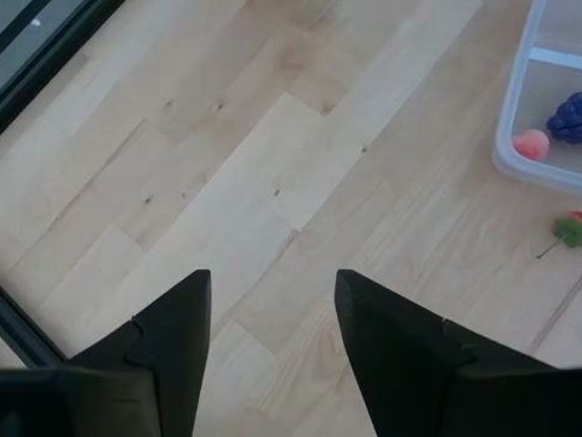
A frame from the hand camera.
Give the horizontal direction the strawberry at (575, 228) has to move in to be centred in the image. Answer: Left.
vertically in the picture, does the small pink fruit at (530, 143) go down or up to reach the strawberry at (575, 228)? Answer: Down.
Should the gripper move to the right or to the left in order to line up with the small pink fruit at (530, 143)? Answer: Right.
